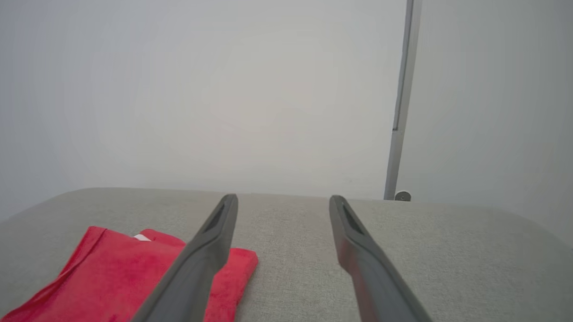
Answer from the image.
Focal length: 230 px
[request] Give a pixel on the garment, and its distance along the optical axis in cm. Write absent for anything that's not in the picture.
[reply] (121, 279), 22.6 centimeters
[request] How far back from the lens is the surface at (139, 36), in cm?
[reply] 55.8
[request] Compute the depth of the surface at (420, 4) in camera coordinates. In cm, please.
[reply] 47.9
